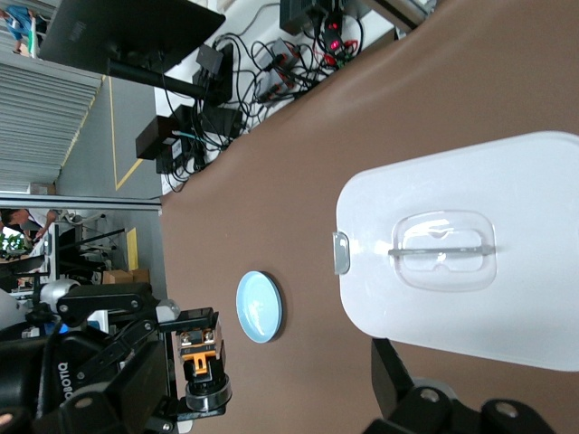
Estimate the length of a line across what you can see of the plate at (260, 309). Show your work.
Actual size ~ 18.5 cm
Edge pixels: (259, 272), (259, 343)
Size in pixels = 343 - 272 = 71 px
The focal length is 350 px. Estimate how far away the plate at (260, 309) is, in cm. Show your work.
Depth = focal length * actual size / size in pixels = 350 * 18.5 / 71 = 91.2 cm
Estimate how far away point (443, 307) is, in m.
0.425
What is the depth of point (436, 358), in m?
0.576
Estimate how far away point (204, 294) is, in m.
1.154
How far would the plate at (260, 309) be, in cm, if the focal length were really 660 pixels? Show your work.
Depth = focal length * actual size / size in pixels = 660 * 18.5 / 71 = 172.0 cm
